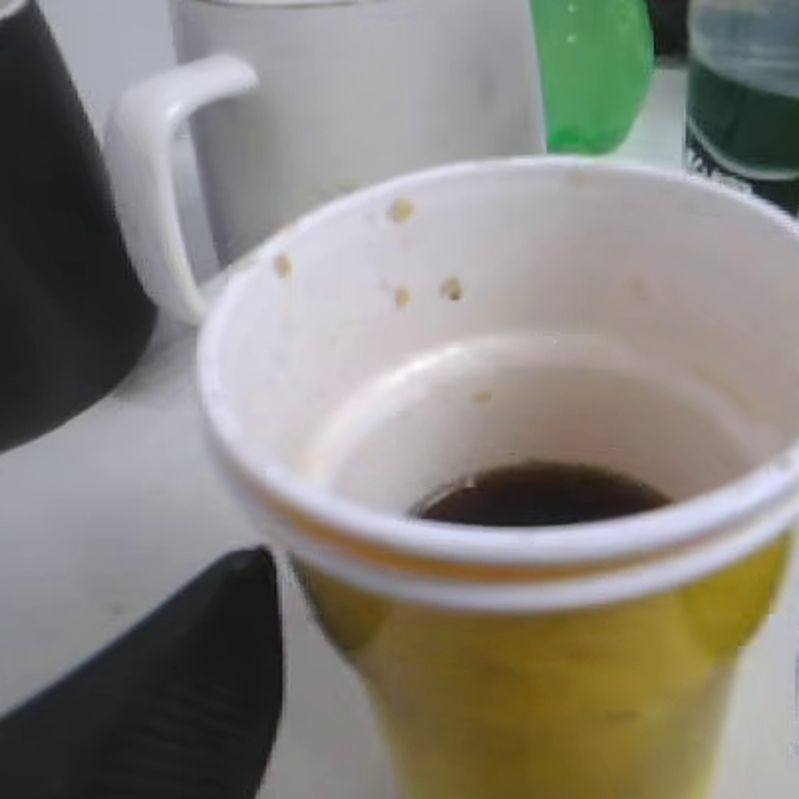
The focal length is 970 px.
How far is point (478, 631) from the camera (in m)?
0.088
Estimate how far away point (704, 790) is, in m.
0.142
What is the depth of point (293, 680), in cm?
16.8
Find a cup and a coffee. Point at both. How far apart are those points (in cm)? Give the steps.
Cup: at (362, 44), depth ≈ 19.8 cm
Coffee: at (535, 491), depth ≈ 14.4 cm
Offset in the image plane ≈ 9.0 cm
Depth offset = 19.8 - 14.4 = 5.4 cm
Straight-line distance = √(offset in the image plane² + depth offset²) = √(9.0² + 5.4²) = 10.5 cm
